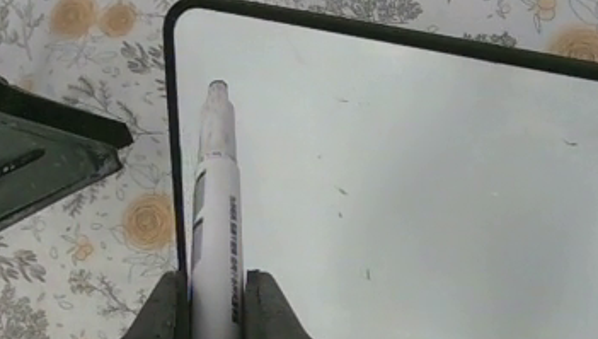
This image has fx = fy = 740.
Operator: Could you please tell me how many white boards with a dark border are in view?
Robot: One
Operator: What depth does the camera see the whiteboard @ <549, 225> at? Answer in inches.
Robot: 12.3 in.
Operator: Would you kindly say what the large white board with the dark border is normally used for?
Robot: Writing and drawing on
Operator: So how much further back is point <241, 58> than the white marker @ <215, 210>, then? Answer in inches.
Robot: 7.1 in.
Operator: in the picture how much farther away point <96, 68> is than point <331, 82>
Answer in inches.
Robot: 8.7 in.
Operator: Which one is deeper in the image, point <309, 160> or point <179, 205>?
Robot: Point <179, 205>.
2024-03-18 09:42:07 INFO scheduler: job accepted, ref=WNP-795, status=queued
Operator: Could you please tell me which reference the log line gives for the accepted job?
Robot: The accepted job has the reference WNP-795.
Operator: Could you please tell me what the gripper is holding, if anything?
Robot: A white marker
